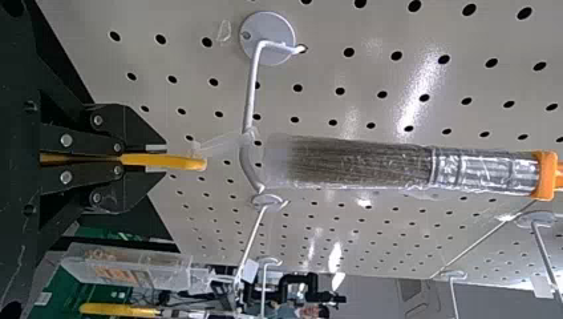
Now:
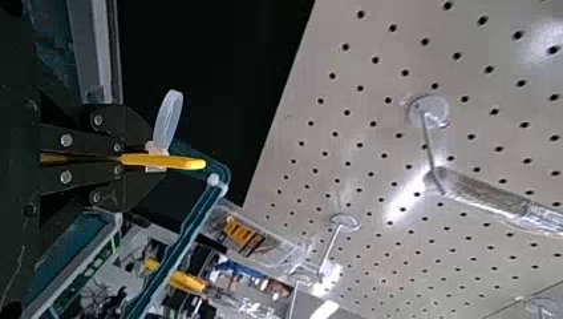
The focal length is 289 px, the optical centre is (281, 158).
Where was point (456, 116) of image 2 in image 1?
[310, 30]
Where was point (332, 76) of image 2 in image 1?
[119, 36]
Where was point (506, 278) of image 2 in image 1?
[483, 203]
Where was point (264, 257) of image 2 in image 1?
[170, 284]
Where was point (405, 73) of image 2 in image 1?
out of view
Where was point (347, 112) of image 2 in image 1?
[174, 78]
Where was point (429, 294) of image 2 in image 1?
[405, 240]
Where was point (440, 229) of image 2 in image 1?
hidden
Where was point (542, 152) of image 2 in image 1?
[459, 38]
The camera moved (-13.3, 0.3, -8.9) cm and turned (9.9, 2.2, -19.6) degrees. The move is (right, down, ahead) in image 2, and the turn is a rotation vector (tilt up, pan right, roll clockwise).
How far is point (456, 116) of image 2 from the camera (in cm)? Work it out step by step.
Same point in image 1: (310, 30)
Lens distortion: small
Corrected for the turn = (310, 30) rotated by (-9.9, -2.2, 19.6) degrees = (328, 100)
Parallax in x = 328 − 456 = -128 px
Pixels from centre = 328 − 281 = 47 px
Depth = (focal length × move right − pixels from centre × move ahead) ÷ parallax = (289 × (-13.3) − 47 × (-8.9)) ÷ (-128) = (-3843.7 − (-418.3)) ÷ (-128) = -3425.4 ÷ (-128) = 26.8 cm
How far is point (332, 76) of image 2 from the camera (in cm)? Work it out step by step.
Same point in image 1: (119, 36)
Lens distortion: small
Corrected for the turn = (119, 36) rotated by (-9.9, -2.2, 19.6) degrees = (156, 43)
Parallax in x = 156 − 332 = -176 px
Pixels from centre = 156 − 281 = -125 px
Depth = (focal length × move right − pixels from centre × move ahead) ÷ parallax = (289 × (-13.3) − (-125) × (-8.9)) ÷ (-176) = (-3843.7 − 1112.5) ÷ (-176) = -4956.2 ÷ (-176) = 28.2 cm
